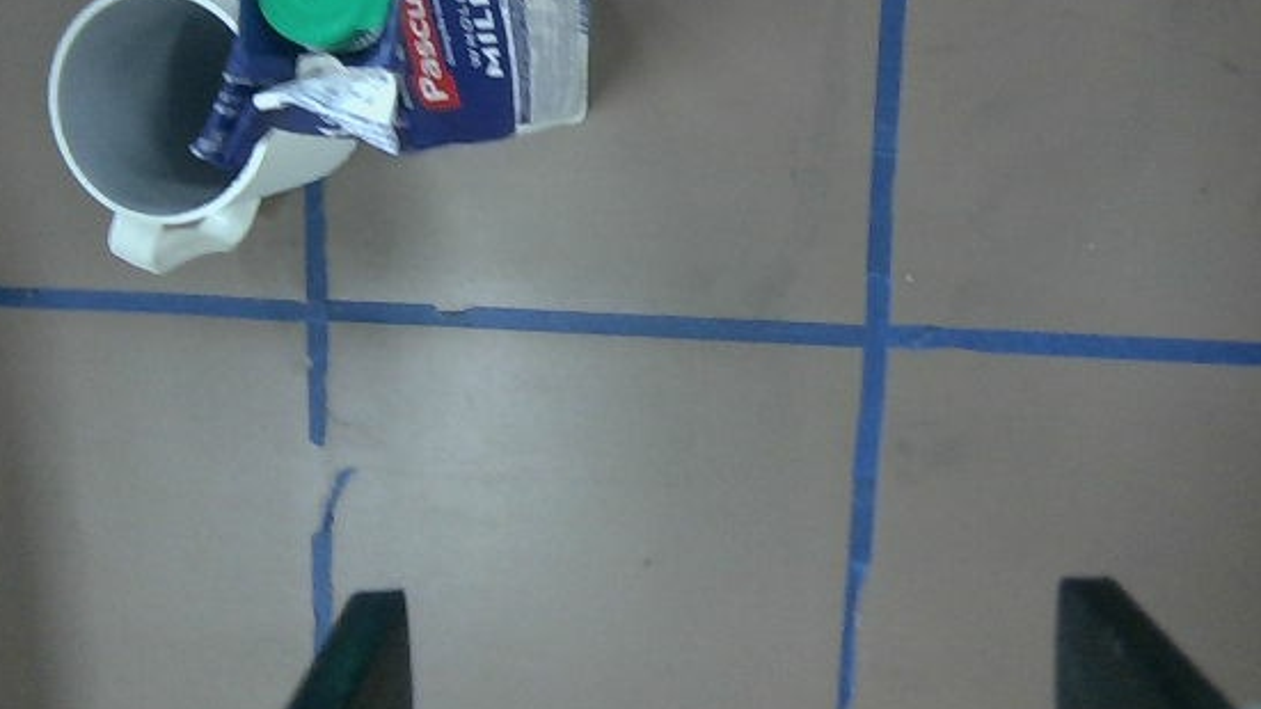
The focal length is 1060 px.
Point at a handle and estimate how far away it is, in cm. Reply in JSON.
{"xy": [152, 245], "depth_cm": 38.2}
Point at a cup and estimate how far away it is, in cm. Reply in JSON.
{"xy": [136, 69], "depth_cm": 40.0}
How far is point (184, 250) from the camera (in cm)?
39.8
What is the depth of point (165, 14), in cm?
38.5
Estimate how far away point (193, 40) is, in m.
0.421
